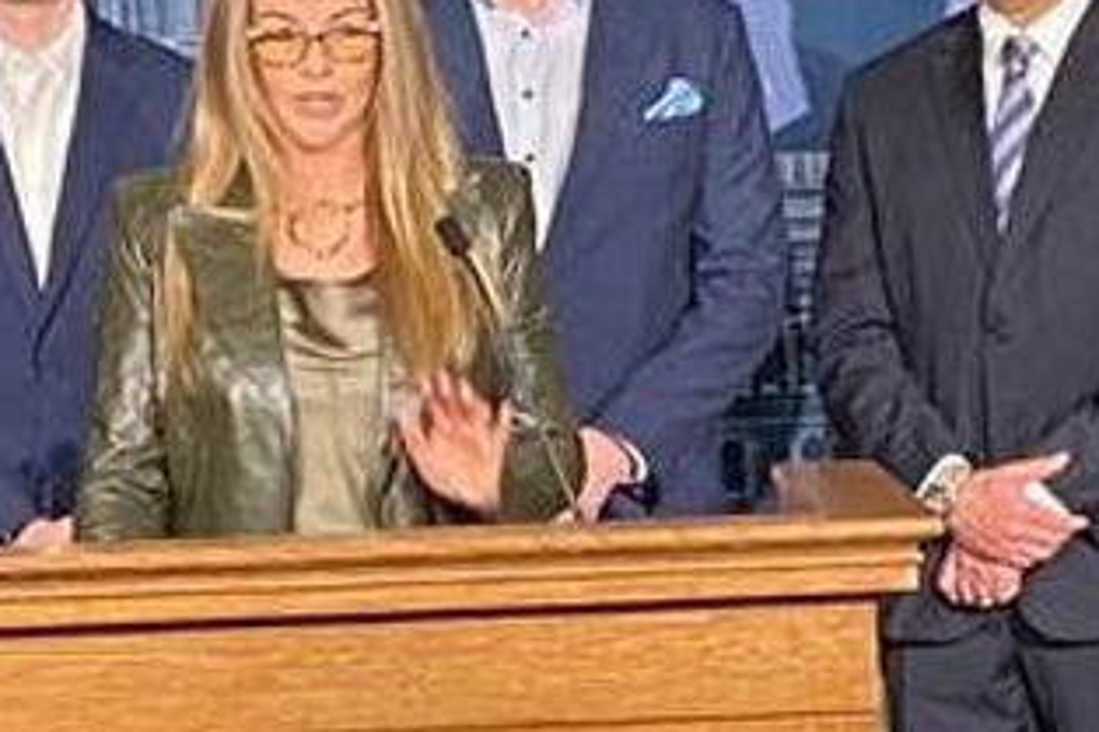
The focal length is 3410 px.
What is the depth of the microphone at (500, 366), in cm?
327.9
